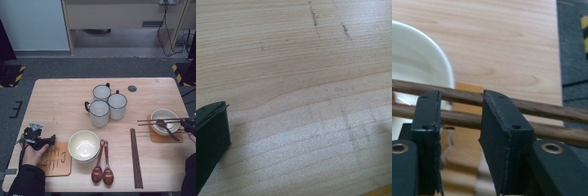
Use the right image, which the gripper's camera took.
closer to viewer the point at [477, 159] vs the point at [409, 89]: The point at [409, 89].
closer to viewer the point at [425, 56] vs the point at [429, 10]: The point at [425, 56].
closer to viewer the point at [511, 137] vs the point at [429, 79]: The point at [511, 137].
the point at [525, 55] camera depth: 10 inches.
